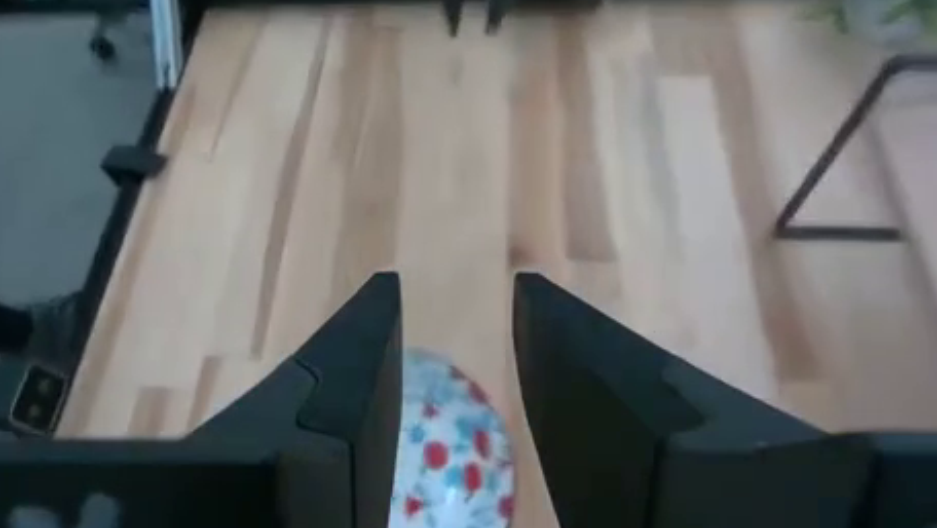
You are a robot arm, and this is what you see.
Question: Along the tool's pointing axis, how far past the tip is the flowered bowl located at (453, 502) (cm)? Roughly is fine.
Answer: 17

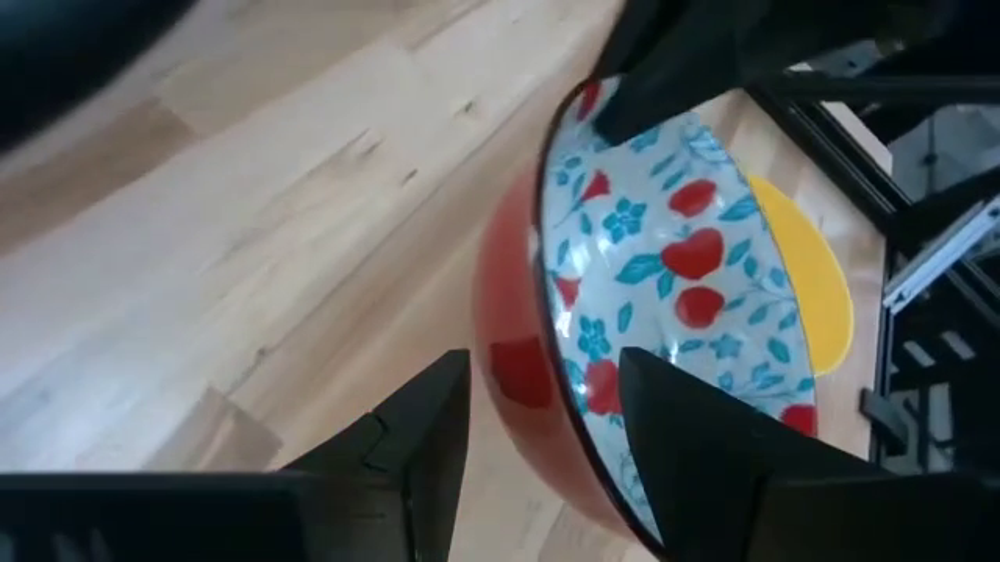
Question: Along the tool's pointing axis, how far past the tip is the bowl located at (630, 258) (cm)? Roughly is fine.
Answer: 7

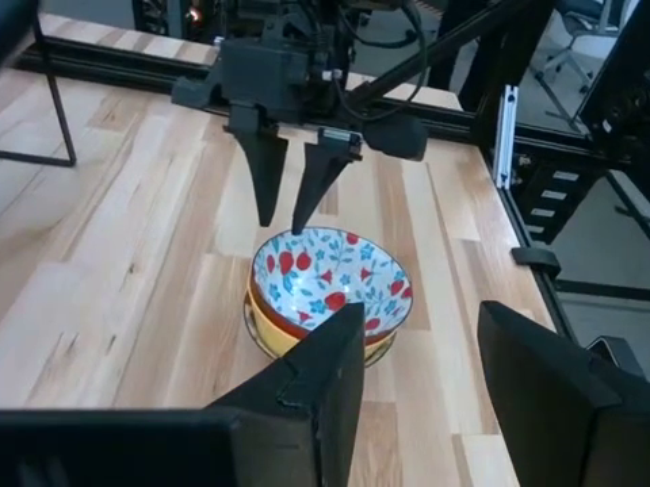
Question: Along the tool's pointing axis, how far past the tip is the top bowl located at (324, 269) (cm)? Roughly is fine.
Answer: 25

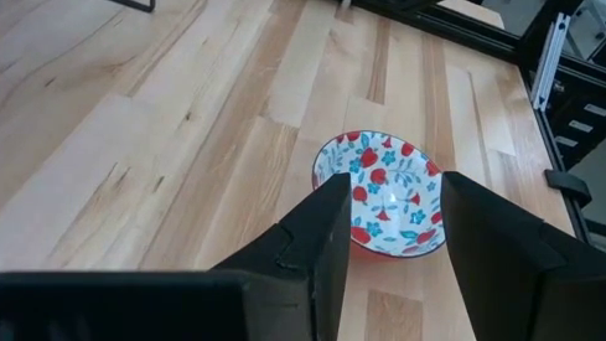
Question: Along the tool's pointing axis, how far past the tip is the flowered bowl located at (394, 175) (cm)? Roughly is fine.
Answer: 24

